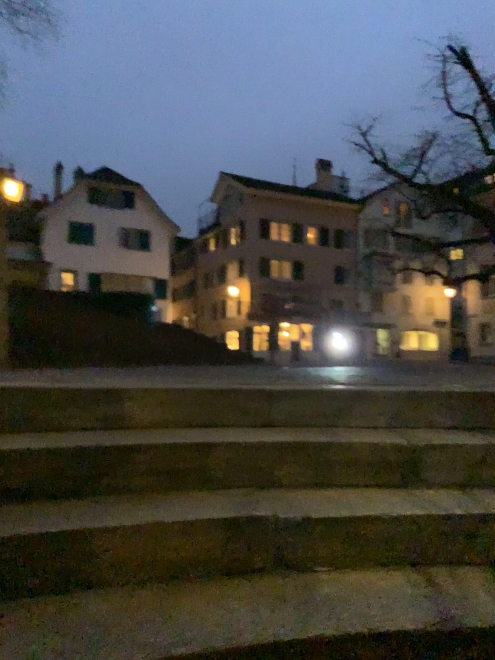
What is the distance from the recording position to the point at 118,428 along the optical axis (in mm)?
1948

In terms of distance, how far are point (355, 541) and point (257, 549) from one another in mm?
288

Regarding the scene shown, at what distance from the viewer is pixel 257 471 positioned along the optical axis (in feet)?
6.11

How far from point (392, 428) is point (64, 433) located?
1259 mm

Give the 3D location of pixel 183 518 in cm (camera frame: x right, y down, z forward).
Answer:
(-17, 53, 149)

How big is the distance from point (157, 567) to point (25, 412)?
2.51ft

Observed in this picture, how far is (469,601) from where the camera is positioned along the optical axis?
1.42 metres

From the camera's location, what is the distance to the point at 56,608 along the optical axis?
1.27m

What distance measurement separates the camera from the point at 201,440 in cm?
182

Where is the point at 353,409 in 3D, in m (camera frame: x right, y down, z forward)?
(0.44, 0.36, 2.30)

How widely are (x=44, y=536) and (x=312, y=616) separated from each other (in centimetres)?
68

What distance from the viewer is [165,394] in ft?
7.04

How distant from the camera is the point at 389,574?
154 cm

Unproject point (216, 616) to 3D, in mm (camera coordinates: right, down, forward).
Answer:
(-69, 680, 1282)

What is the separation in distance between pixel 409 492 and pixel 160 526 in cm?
84

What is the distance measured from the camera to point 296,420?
7.32 feet

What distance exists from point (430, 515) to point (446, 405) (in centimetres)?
75

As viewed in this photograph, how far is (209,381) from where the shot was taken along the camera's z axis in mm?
2230
